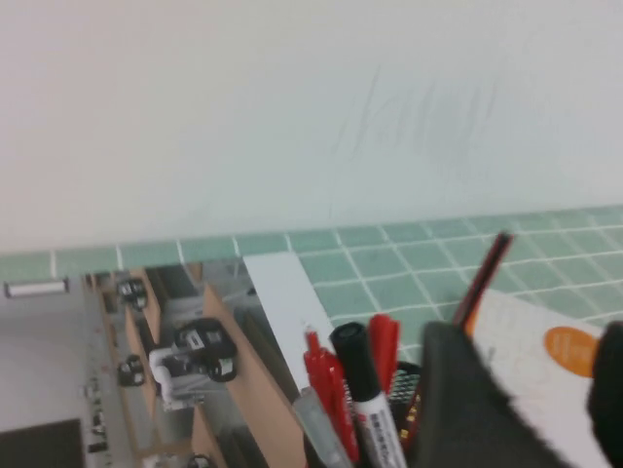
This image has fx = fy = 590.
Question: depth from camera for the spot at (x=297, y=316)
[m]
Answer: Approximately 0.457 m

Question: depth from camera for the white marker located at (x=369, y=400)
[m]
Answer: Approximately 0.254 m

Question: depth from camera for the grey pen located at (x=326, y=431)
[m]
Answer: Approximately 0.239 m

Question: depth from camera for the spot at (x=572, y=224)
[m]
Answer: Approximately 0.631 m

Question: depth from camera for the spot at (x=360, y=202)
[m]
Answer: Approximately 0.543 m

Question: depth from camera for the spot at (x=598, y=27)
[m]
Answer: Approximately 0.500 m

